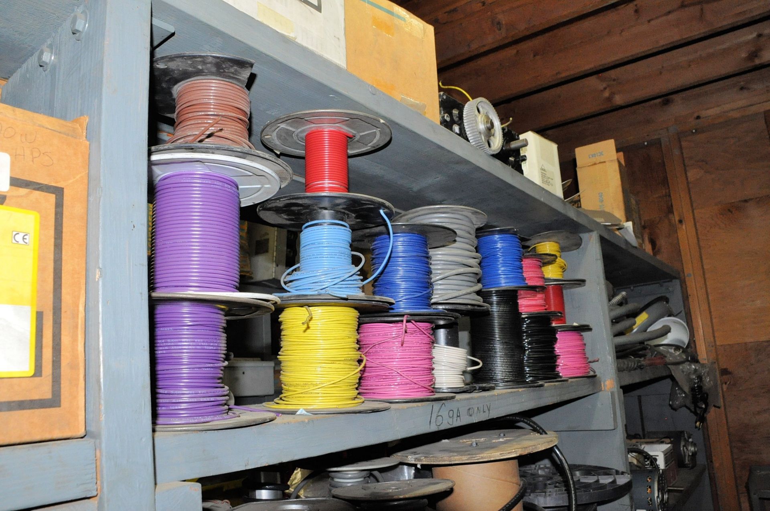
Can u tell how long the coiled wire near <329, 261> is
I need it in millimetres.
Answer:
114
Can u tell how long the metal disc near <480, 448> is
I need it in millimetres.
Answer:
181
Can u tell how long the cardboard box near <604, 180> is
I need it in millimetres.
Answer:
169
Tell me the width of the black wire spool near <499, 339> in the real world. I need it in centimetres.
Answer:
10.2
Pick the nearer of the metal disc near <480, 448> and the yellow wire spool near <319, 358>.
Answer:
yellow wire spool
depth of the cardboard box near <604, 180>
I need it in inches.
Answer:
69.7
